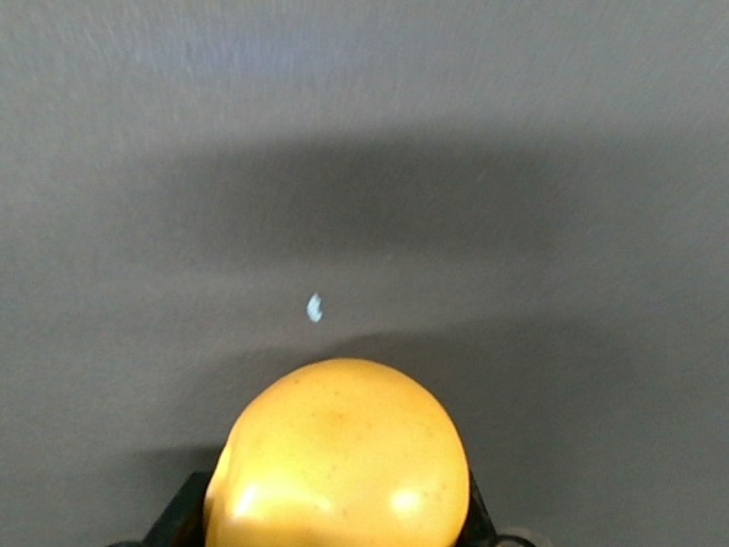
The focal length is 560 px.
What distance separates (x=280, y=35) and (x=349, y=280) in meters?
0.061

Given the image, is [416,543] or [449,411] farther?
[449,411]

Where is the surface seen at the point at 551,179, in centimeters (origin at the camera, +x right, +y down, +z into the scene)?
(4.8, -2.4, 14.5)

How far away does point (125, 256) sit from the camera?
5.61 inches

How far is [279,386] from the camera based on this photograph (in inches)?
5.29

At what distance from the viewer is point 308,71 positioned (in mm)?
134

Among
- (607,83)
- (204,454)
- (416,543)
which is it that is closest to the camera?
(416,543)

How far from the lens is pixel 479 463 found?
16.8 centimetres

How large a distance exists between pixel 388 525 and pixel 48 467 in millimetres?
106

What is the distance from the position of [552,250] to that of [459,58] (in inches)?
2.14

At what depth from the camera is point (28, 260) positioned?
14.1 cm

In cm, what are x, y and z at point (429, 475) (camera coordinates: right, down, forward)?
(1.4, 4.3, 11.9)

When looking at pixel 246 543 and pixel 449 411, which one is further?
pixel 449 411

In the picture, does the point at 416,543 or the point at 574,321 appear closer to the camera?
the point at 416,543

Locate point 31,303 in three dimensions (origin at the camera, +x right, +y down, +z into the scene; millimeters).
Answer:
(-86, 8, 144)

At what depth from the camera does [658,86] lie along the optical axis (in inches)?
5.53

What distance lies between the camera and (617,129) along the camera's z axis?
143 millimetres

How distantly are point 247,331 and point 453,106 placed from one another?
0.255ft

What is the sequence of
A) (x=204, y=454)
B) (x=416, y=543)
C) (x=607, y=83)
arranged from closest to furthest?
(x=416, y=543), (x=607, y=83), (x=204, y=454)

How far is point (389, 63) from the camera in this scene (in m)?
0.135

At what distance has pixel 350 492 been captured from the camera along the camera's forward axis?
113 millimetres

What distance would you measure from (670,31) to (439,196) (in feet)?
0.220
